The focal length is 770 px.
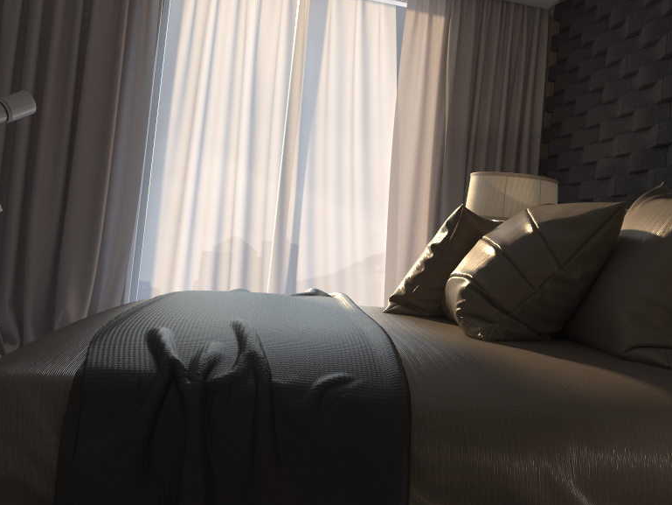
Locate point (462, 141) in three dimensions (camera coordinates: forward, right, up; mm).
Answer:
(4770, 798, 699)

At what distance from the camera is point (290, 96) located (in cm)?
457

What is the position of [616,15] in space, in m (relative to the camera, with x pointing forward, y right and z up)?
(3.78, 1.43, 1.21)

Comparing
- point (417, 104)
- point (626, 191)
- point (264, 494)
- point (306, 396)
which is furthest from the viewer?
point (417, 104)

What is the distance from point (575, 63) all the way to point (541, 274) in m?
2.76

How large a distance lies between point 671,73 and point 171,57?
2706 millimetres

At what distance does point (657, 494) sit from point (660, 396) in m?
0.22

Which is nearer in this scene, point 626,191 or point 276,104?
point 626,191

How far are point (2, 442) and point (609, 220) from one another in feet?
4.73

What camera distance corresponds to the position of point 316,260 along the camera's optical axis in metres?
4.65

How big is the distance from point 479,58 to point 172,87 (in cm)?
190

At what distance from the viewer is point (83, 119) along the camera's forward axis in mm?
4226

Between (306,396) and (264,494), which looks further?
(306,396)

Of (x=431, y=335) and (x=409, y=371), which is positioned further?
(x=431, y=335)

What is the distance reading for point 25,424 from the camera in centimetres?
128

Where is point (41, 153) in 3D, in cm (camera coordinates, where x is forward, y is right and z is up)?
(418, -154, 52)

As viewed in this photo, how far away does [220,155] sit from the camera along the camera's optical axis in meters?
4.52

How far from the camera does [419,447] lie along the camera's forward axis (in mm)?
1339

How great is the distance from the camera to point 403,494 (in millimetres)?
1274

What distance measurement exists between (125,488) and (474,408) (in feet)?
1.97

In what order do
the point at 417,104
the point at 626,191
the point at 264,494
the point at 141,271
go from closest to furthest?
the point at 264,494 → the point at 626,191 → the point at 141,271 → the point at 417,104

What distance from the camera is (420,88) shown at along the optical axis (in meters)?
4.77

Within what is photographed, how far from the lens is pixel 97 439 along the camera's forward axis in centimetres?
127
